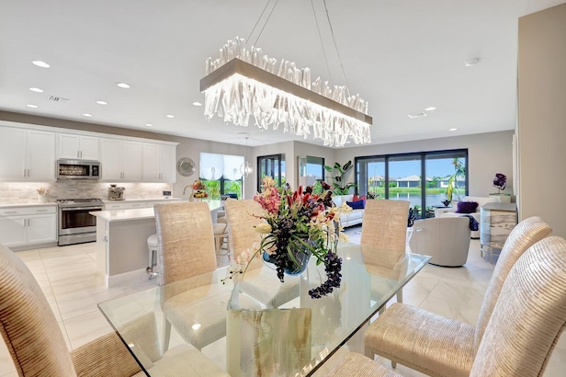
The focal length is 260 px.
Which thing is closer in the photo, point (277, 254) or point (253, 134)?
point (277, 254)

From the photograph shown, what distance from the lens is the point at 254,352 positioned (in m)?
1.15

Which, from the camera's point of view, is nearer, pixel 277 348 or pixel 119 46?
pixel 277 348

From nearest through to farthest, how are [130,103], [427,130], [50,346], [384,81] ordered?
[50,346], [384,81], [130,103], [427,130]

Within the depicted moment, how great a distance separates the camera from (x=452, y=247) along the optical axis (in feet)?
13.2

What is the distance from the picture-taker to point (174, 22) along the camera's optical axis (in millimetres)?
2204

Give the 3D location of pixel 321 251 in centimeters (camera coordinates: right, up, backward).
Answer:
(22, -36, -150)

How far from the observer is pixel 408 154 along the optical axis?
8.22m

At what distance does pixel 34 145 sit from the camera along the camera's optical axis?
5087 millimetres

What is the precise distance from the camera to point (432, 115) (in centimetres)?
511

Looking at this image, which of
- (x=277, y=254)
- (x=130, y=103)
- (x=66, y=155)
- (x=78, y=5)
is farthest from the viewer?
(x=66, y=155)

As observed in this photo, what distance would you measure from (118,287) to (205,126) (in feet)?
12.5

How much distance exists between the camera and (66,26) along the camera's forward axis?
225 centimetres

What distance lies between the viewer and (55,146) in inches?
209

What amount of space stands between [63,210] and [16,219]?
2.22ft

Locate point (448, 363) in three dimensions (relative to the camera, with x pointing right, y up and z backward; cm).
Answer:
(80, -84, -128)

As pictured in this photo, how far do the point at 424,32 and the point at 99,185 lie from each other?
679 cm

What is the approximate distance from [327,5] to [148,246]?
3.42 metres

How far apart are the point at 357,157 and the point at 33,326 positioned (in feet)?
30.8

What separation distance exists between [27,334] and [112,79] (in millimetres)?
3749

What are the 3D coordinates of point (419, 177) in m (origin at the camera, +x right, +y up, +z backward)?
(4.24, 0.36, -8.16)

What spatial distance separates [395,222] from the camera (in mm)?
2642

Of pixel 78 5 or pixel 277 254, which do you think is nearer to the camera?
pixel 277 254
